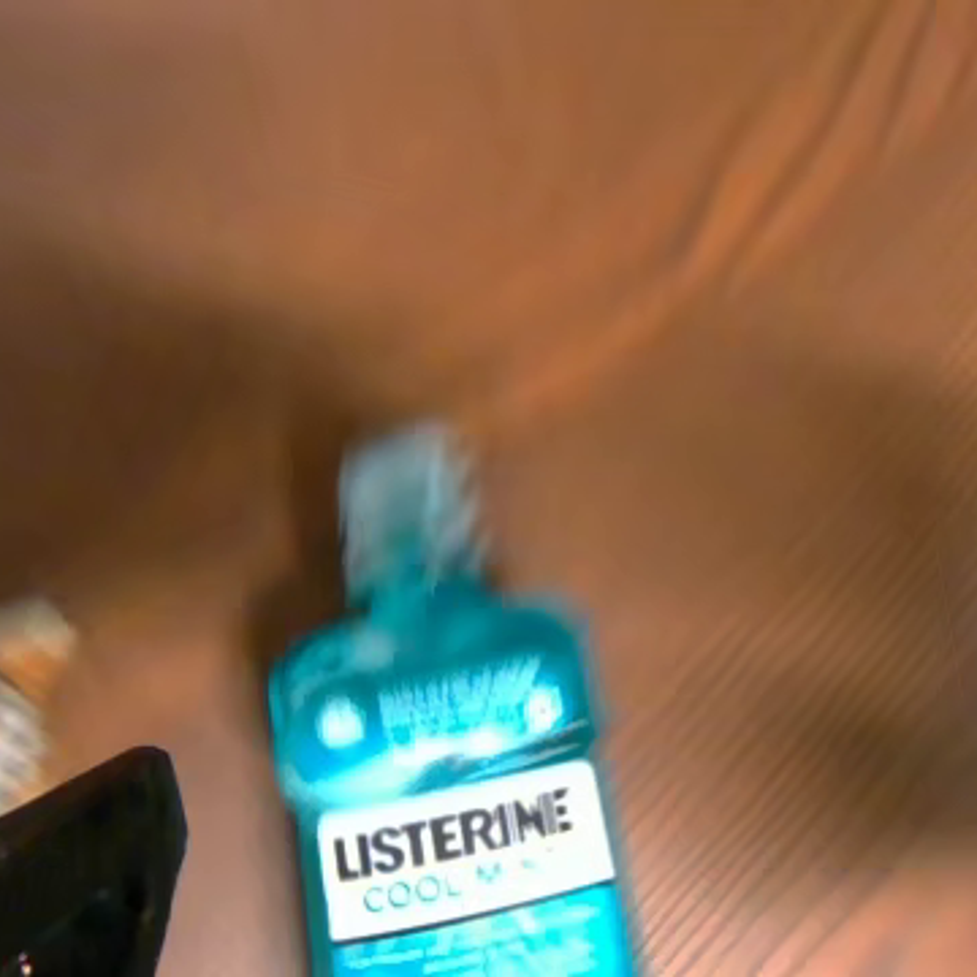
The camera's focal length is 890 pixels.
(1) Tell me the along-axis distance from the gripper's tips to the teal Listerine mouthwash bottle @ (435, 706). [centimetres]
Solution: 7.8
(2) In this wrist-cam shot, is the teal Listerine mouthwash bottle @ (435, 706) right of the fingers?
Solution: No
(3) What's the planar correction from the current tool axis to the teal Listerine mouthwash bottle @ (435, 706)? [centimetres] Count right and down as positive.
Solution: -3.4, 5.3
